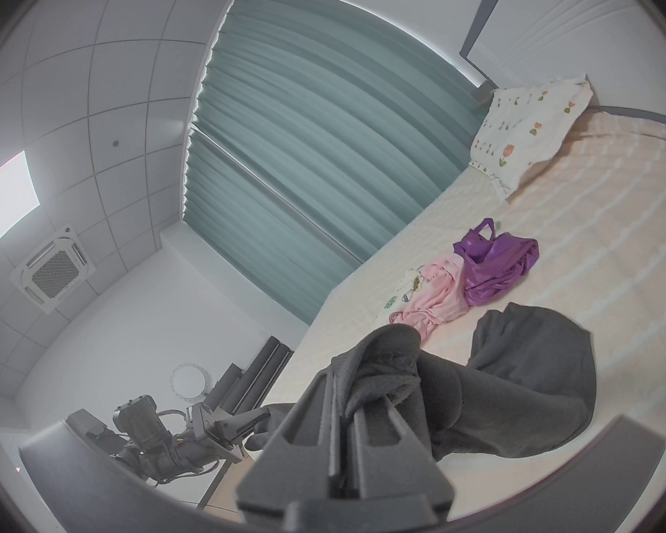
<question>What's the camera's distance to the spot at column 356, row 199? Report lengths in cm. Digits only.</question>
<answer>165.0</answer>
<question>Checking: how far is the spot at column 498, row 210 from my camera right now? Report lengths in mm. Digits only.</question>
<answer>466</answer>
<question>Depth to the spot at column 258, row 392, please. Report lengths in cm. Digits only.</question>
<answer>220.7</answer>
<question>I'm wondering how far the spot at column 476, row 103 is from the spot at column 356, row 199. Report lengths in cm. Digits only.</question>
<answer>118.0</answer>
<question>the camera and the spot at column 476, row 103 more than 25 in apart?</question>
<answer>Yes</answer>
